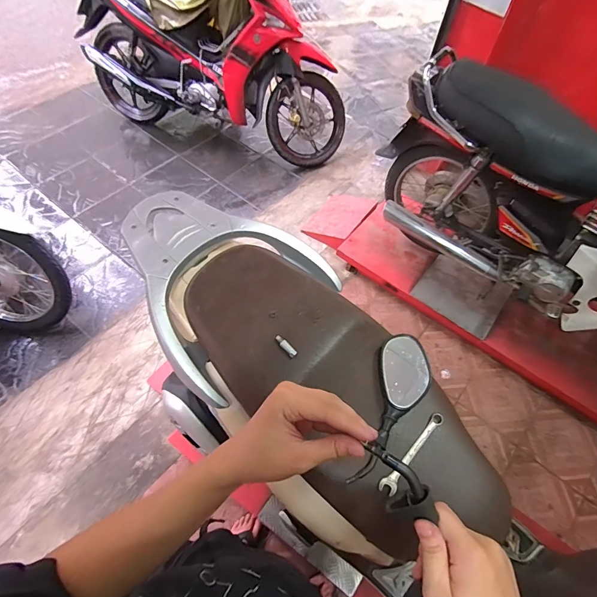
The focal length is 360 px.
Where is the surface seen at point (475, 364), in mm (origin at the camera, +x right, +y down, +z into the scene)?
(846, 319, 1663)

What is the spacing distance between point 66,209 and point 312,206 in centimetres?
144.3

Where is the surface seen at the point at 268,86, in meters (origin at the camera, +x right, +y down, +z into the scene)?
(-0.168, -1.225, 2.212)

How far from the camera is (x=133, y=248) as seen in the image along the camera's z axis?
0.703 m

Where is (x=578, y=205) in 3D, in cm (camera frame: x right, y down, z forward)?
(97.3, -32.0, 123.4)

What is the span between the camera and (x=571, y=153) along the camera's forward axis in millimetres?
1111

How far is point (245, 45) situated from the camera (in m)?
2.040

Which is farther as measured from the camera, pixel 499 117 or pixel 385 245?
pixel 385 245

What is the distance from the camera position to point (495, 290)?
1681 millimetres

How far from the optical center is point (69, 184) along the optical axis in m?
2.309

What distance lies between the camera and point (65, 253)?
2.117m

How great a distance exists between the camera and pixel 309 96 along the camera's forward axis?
2274 millimetres

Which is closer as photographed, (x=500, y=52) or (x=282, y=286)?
(x=282, y=286)

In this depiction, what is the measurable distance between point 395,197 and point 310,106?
0.979 metres

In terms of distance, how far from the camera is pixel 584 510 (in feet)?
4.314

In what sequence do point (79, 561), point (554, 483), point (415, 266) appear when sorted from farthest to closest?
1. point (415, 266)
2. point (554, 483)
3. point (79, 561)

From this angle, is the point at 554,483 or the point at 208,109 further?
the point at 208,109

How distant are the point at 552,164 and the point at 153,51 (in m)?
2.232

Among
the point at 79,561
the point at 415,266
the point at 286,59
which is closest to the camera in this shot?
the point at 79,561

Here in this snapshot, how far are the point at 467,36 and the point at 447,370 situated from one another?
5.024 feet

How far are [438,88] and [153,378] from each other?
5.078 feet

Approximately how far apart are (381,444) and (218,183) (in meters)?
2.084

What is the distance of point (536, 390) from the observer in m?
1.582
